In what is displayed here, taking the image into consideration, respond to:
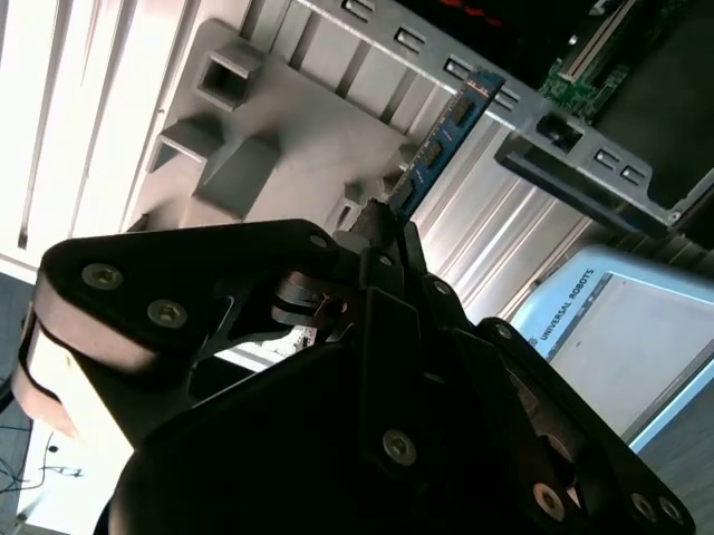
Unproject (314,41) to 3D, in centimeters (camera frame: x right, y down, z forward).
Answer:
(-3.0, -16.1, 31.8)

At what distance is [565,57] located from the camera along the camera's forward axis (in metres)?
0.302

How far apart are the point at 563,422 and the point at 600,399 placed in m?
0.433

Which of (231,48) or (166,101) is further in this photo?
(166,101)

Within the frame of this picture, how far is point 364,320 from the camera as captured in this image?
0.300 ft

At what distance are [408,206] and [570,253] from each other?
0.287 m

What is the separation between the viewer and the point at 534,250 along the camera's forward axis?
0.402 m

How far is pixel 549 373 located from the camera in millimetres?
111

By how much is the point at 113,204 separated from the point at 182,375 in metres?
0.367

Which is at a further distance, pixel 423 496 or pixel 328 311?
pixel 328 311

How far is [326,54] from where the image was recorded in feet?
1.057

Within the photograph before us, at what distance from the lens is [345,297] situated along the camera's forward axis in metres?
0.113

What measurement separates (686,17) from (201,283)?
36.3 cm

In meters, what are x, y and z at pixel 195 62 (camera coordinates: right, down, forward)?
(-0.117, -0.147, 0.320)

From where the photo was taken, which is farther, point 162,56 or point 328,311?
point 162,56

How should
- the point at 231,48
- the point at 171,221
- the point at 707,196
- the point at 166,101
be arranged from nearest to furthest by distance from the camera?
the point at 707,196
the point at 231,48
the point at 166,101
the point at 171,221

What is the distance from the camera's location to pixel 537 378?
107mm

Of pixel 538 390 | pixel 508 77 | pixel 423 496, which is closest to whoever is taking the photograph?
pixel 423 496

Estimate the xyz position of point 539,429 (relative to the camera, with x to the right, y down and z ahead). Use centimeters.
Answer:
(4.3, 3.8, 10.2)

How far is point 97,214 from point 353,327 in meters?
0.376

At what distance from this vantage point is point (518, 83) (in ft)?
0.563

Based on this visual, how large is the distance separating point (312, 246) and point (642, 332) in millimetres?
420

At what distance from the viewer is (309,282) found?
11.0cm
